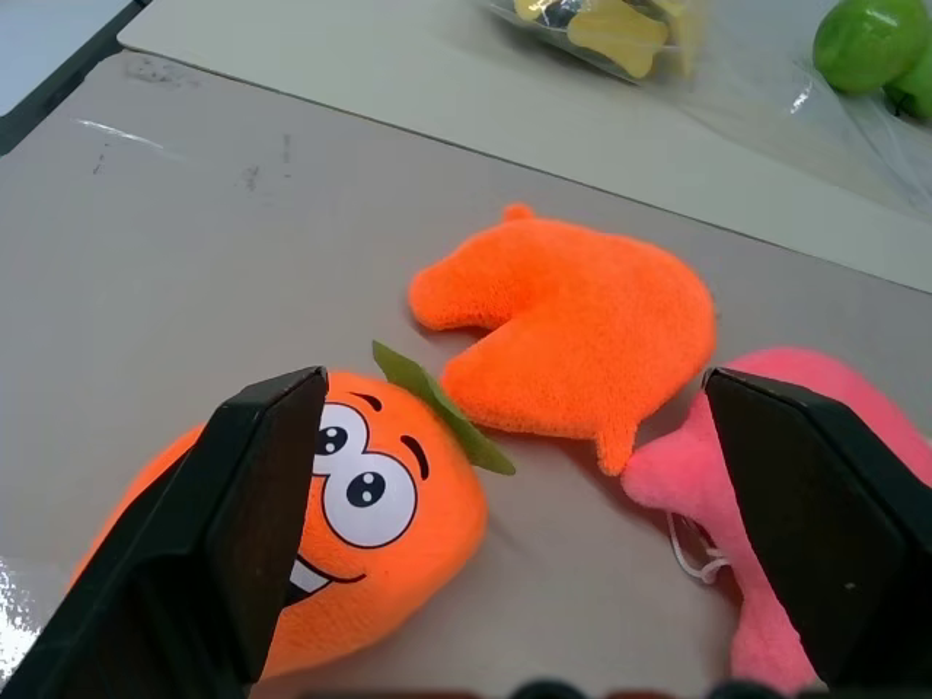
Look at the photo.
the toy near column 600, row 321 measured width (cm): 10.6
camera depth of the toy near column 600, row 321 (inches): 7.6
